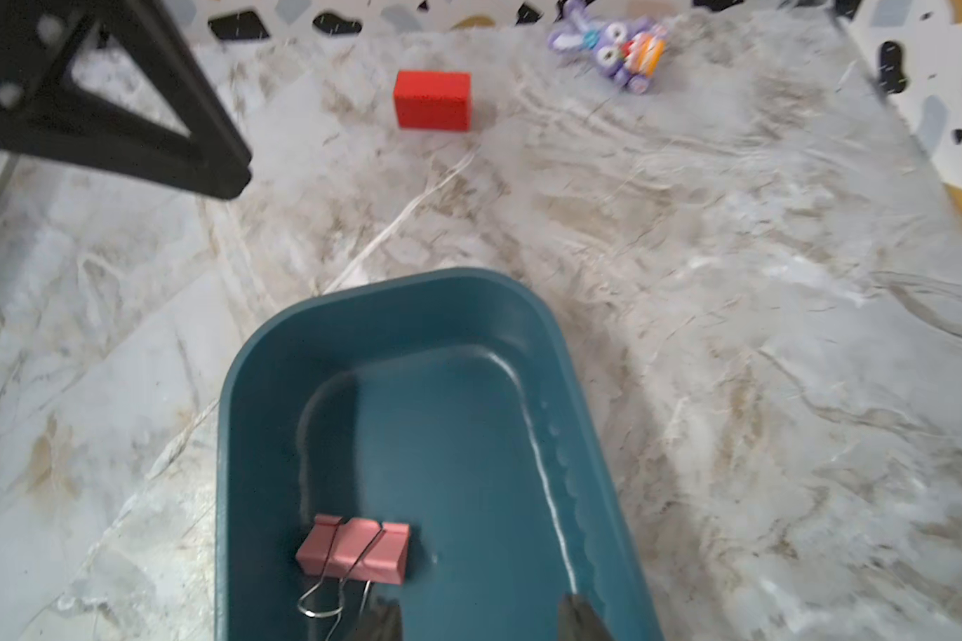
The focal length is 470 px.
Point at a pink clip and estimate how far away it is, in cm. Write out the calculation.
Position in the image: (337, 541)
Edges: (302, 543), (406, 554)
Size in pixels = √((406 - 302)² + (554 - 543)²) = 105 px
Physical size ≈ 5.3 cm
Depth = focal length · physical size / size in pixels = 470 · 5.3 / 105 = 23.7 cm
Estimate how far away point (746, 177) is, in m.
0.358
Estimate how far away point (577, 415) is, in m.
0.212
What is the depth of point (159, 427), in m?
0.283
